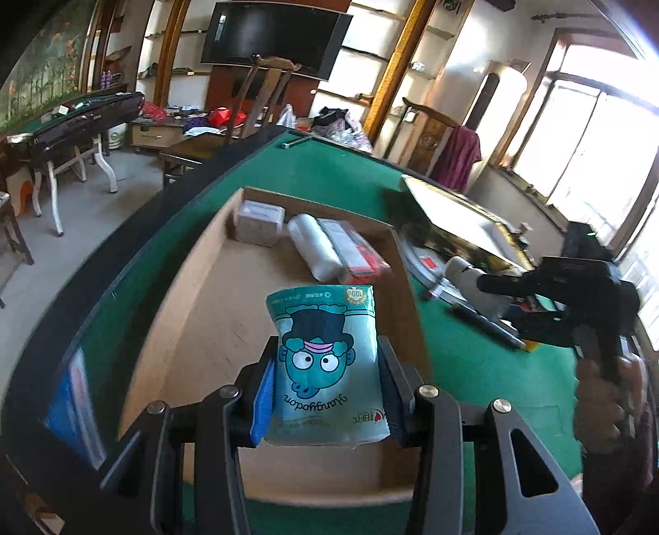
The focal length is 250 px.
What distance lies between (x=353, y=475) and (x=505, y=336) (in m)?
0.29

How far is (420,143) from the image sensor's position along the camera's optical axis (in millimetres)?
1199

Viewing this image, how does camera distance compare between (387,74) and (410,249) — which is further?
(387,74)

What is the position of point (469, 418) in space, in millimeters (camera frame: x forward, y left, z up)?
(64, -46, -46)

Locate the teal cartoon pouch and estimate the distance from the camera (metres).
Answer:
[327, 362], 0.095 metres

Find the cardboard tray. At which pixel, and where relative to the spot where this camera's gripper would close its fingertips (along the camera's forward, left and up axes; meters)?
(193, 288), offset (0.063, 0.114, 0.025)

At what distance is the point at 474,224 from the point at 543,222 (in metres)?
1.14

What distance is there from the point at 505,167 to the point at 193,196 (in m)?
2.31

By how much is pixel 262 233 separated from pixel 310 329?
0.599ft

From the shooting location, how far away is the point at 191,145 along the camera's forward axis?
1.05 meters

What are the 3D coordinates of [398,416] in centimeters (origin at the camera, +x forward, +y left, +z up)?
(7.1, -2.3, -4.5)

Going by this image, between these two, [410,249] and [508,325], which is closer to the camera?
[508,325]

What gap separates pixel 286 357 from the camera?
0.10m

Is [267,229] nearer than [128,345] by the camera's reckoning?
No

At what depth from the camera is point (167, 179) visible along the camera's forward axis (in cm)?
105.9

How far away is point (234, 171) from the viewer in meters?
0.39

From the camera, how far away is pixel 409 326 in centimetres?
23.2

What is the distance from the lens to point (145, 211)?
25.2cm

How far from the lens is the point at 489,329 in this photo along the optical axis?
30.1 centimetres
